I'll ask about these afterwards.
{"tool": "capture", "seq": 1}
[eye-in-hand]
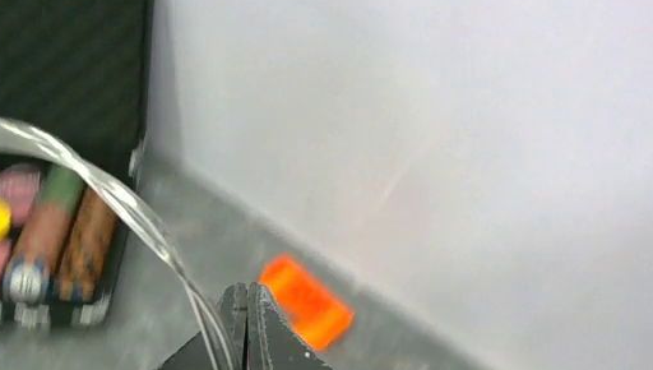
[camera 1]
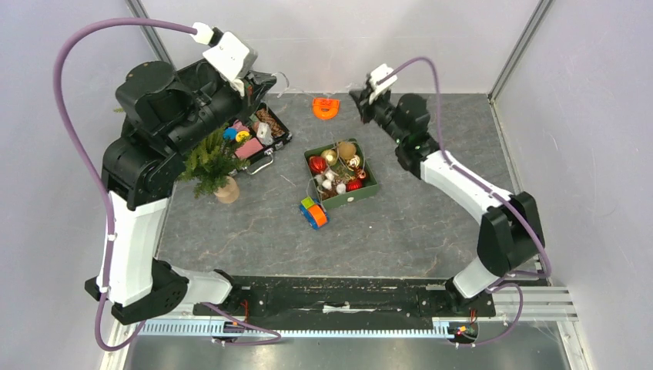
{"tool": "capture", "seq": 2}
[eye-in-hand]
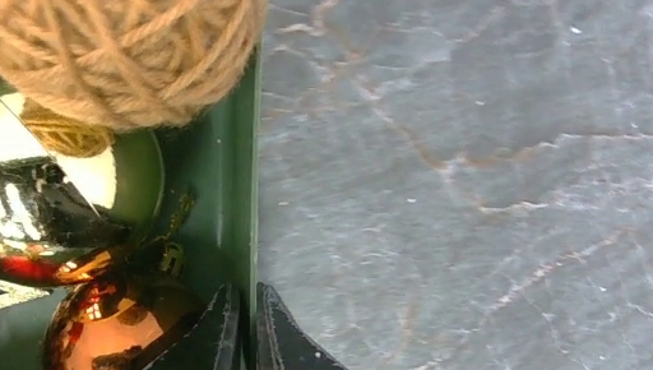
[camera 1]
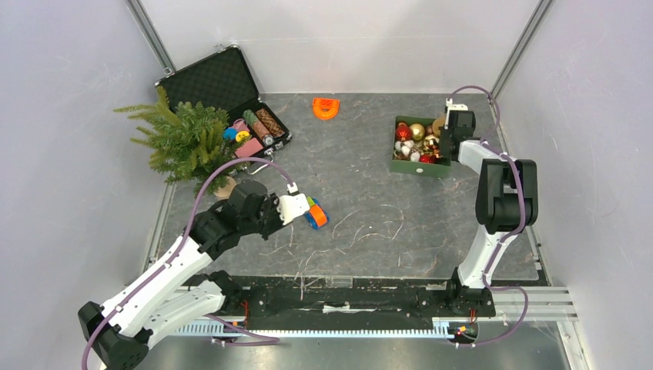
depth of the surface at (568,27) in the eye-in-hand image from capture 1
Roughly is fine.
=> 40 cm
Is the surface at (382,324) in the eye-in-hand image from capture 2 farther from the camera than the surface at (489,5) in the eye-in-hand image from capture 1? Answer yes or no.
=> no
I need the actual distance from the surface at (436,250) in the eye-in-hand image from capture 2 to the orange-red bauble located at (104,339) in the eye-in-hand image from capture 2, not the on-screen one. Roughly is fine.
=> 12 cm
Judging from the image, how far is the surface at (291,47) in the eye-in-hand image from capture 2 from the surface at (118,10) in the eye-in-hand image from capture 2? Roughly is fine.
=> 9 cm
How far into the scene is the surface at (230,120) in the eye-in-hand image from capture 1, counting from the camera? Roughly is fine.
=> 60 cm
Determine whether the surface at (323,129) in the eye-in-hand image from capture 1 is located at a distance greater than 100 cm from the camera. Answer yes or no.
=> no
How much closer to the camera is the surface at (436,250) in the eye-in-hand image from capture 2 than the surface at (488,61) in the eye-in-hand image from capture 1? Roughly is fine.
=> 23 cm
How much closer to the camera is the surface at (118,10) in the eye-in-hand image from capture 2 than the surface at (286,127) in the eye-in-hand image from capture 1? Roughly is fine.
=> 47 cm
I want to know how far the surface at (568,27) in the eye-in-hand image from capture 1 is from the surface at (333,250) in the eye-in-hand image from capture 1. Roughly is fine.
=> 31 cm
